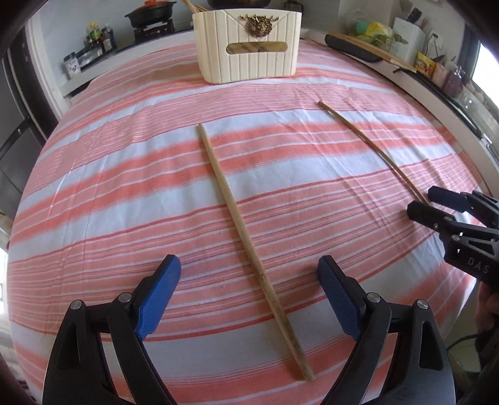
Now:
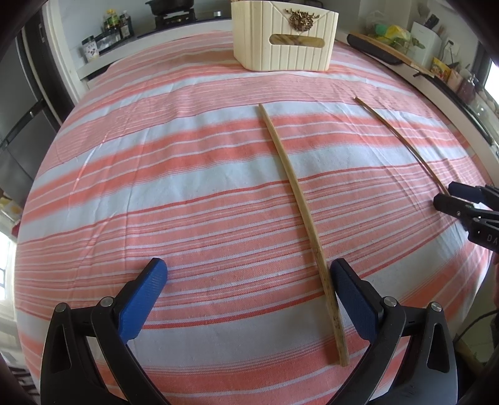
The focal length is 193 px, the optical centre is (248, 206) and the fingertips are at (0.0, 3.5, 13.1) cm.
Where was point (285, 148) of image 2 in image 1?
[222, 169]
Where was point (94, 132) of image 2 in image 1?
[66, 158]
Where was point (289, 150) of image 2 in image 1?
[227, 170]
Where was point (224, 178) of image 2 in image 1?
[159, 206]
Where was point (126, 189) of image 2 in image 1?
[85, 218]
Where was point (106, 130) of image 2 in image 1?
[75, 157]
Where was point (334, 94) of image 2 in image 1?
[294, 101]
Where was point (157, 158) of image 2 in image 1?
[110, 187]
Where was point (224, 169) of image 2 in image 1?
[160, 197]
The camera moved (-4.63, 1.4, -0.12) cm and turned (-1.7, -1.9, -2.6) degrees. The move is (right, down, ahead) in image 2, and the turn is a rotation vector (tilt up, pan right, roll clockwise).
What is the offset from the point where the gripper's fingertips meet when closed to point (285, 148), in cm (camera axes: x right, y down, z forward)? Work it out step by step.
Match in image 1: (222, 169)
Lens distortion: small
Corrected for the turn = (222, 169) rotated by (1.7, 1.9, 2.6) degrees = (230, 162)
Disparity in x = 230 - 285 = -55 px
Pixels from centre = 230 - 248 = -18 px
Depth = (focal length * move right - pixels from centre * move ahead) / disparity = (193 * (-4.63) - (-18) * (-0.12)) / (-55) = (-893.59 - 2.16) / (-55) = -895.75 / (-55) = 16.3 cm
Right of the camera ~ 3.3 cm
Down from the camera ~ -5.2 cm
From the fingertips = (right, down, depth) - fingertips = (3.3, -5.2, 16.3) - (0.0, 3.5, 13.1) = (3.3, -8.7, 3.2) cm
Between the fingers? no
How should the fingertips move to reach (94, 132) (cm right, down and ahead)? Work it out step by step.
Match in image 1: (66, 158)
Lens distortion: too large to triangulate
Estimated depth ~ 18.7 cm
Right of the camera ~ -21.1 cm
Down from the camera ~ -10.1 cm
From the fingertips = (right, down, depth) - fingertips = (-21.1, -10.1, 18.7) - (0.0, 3.5, 13.1) = (-21.1, -13.6, 5.6) cm
Between the fingers? no
